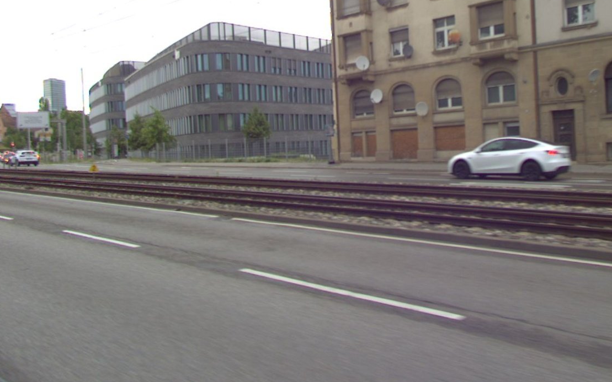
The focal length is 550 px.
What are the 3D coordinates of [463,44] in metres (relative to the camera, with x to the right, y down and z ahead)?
(8.98, -8.09, 30.13)

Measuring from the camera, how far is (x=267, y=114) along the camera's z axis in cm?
7181

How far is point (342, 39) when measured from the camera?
35.9 metres

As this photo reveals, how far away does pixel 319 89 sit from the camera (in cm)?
7825

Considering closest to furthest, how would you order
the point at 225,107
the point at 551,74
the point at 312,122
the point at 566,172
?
the point at 566,172 → the point at 551,74 → the point at 225,107 → the point at 312,122

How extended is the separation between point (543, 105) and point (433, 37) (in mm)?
8023

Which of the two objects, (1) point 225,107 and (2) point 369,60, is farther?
(1) point 225,107

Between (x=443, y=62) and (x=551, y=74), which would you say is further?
(x=443, y=62)

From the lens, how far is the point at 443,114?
31.5m

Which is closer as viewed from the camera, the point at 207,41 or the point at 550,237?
the point at 550,237

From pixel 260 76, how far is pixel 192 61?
8.42 meters

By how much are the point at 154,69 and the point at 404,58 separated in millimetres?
55696

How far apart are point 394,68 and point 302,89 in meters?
43.0

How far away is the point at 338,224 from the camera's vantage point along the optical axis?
403 inches

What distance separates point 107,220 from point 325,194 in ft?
20.0

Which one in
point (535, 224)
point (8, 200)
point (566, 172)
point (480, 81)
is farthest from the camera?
point (480, 81)

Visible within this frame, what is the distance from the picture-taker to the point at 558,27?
26222 mm

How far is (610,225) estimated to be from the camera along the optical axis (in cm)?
879

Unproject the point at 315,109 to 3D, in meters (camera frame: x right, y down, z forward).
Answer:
(1.49, -11.21, 77.88)

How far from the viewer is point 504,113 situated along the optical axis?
28.8 meters

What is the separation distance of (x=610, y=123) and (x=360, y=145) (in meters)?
16.0

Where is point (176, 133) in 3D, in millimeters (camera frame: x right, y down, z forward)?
(-16849, -7368, 73850)

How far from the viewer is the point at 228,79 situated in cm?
6800
